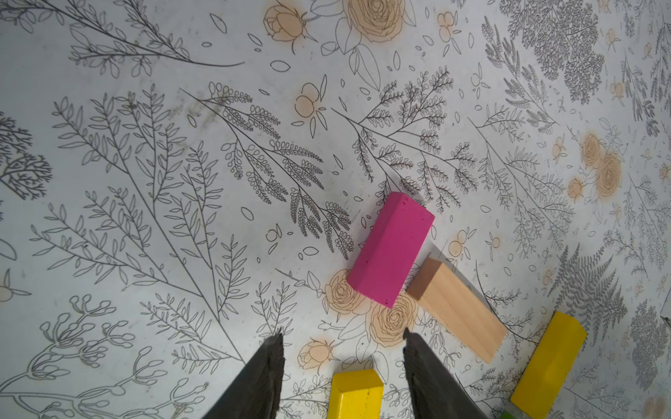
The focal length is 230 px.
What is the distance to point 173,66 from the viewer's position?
10.6cm

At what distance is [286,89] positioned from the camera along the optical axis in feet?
0.404

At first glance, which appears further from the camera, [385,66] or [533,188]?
[533,188]

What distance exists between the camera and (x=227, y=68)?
11.3 cm

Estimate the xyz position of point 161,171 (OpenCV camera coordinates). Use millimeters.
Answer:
(-81, -16, 108)

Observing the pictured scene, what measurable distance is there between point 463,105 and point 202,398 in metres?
0.230

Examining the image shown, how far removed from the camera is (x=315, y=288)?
0.139 m

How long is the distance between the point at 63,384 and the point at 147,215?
77mm

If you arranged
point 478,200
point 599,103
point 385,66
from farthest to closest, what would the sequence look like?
point 599,103
point 478,200
point 385,66

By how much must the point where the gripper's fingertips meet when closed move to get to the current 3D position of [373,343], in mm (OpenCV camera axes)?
(24, 33, 62)

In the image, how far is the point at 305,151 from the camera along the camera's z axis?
0.426ft

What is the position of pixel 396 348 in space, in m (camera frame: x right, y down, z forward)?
(0.041, 0.091, 0.164)

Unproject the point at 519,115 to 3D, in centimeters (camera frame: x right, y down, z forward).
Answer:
(14.2, -7.0, 18.5)

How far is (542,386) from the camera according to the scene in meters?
0.205

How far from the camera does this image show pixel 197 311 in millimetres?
118

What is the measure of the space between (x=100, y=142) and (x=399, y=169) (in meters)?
0.150

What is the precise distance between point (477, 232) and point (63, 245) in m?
0.237

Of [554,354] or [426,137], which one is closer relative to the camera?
[426,137]

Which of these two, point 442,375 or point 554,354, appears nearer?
point 442,375

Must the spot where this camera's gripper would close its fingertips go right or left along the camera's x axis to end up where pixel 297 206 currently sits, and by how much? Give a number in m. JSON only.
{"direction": "left", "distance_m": 0.023}

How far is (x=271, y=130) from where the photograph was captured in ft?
0.402

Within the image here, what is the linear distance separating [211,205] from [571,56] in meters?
0.299

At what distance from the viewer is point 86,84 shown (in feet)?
0.315

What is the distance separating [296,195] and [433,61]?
0.121m

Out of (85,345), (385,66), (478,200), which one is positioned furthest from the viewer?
(478,200)

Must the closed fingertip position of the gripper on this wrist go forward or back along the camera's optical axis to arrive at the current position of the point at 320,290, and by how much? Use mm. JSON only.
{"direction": "forward", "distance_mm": 45}

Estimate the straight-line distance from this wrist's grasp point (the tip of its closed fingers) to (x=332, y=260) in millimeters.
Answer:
51
